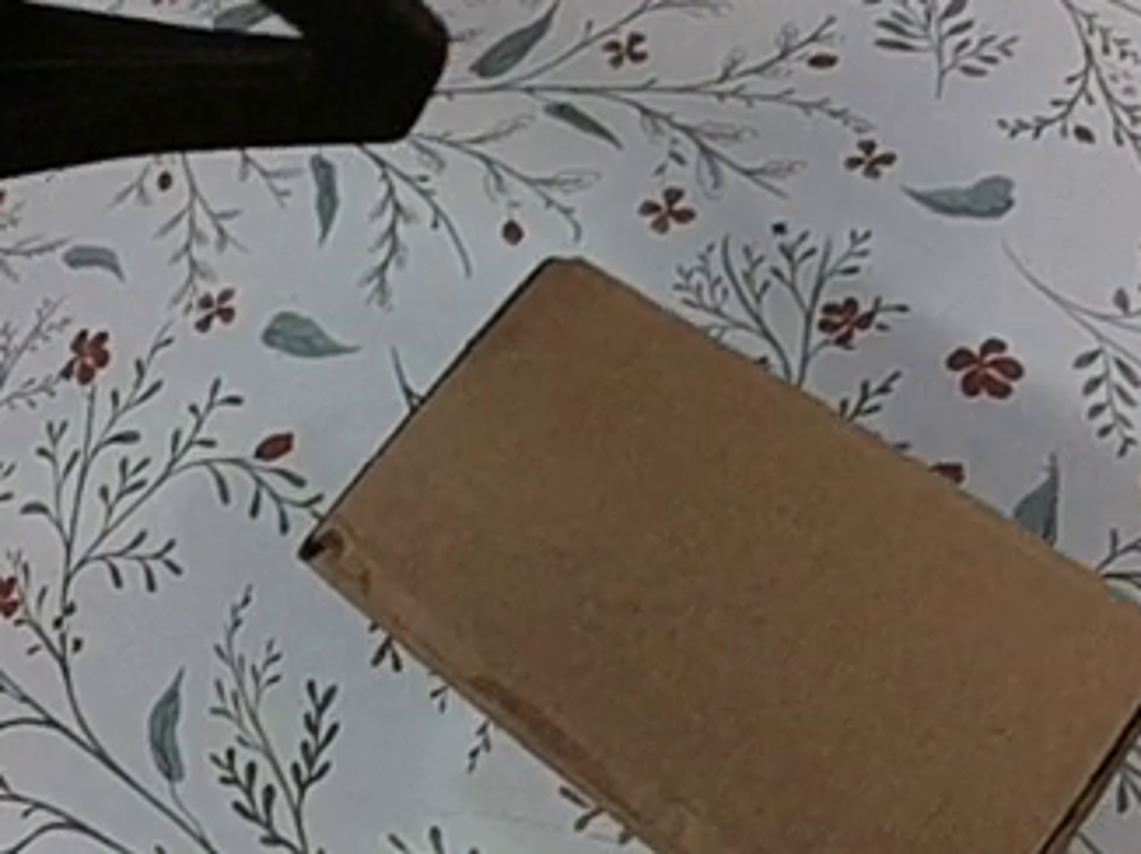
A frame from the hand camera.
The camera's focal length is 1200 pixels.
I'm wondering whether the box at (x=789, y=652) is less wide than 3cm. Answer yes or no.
No
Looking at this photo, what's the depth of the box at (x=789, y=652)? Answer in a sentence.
Looking through the camera, the box at (x=789, y=652) is about 15.0cm away.
